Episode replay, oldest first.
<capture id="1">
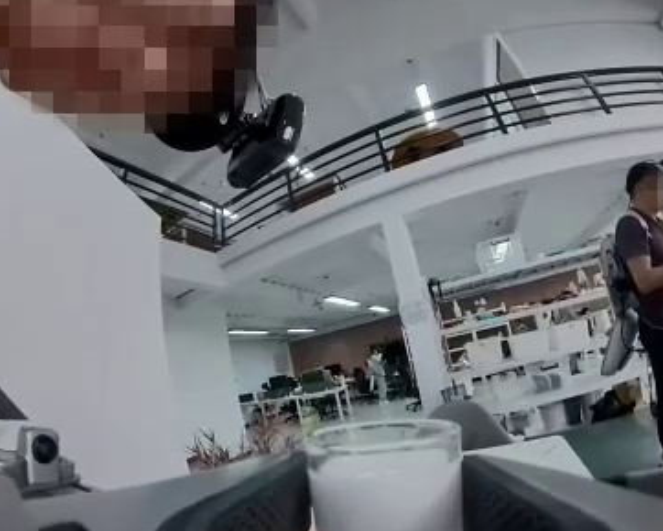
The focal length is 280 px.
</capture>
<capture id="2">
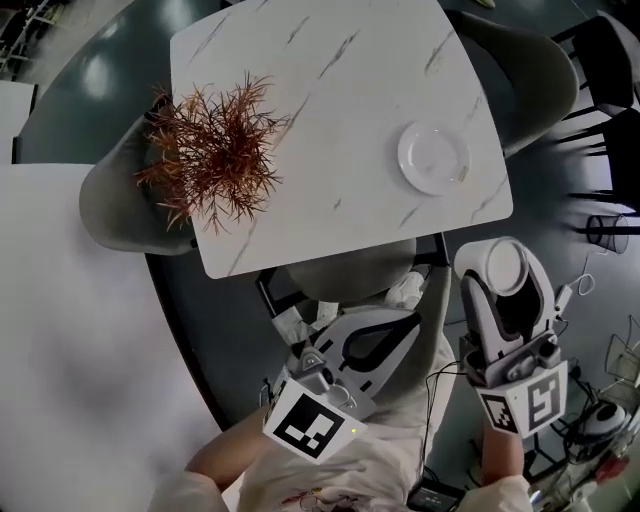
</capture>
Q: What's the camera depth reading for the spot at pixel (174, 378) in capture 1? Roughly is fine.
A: 4.0 metres.
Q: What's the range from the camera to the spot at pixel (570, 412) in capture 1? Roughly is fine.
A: 1.8 metres.
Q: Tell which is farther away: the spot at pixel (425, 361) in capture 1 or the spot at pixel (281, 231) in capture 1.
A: The spot at pixel (281, 231) in capture 1.
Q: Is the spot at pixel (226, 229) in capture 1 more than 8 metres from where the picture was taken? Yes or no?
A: No.
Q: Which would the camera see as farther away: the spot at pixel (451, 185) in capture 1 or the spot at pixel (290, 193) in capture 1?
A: The spot at pixel (290, 193) in capture 1.
